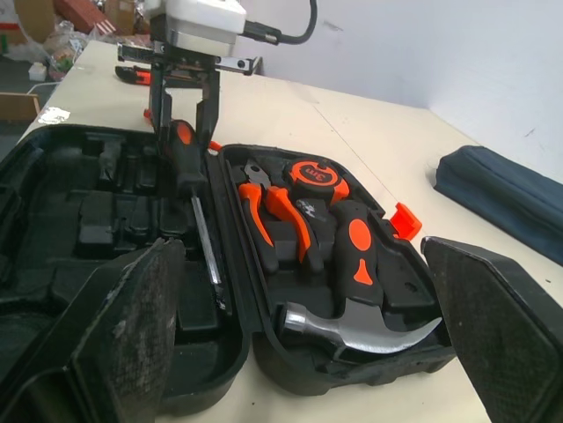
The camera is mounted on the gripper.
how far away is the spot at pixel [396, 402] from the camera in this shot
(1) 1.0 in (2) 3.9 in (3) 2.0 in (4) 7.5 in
(4) 7.5 in
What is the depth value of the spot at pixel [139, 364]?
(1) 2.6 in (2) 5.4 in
(1) 2.6 in
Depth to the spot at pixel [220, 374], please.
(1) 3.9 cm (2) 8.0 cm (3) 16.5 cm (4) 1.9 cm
(3) 16.5 cm
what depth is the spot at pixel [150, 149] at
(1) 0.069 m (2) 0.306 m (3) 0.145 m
(2) 0.306 m
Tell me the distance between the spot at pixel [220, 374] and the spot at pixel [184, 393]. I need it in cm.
2.2 cm
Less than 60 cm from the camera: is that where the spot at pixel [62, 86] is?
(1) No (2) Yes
(2) Yes
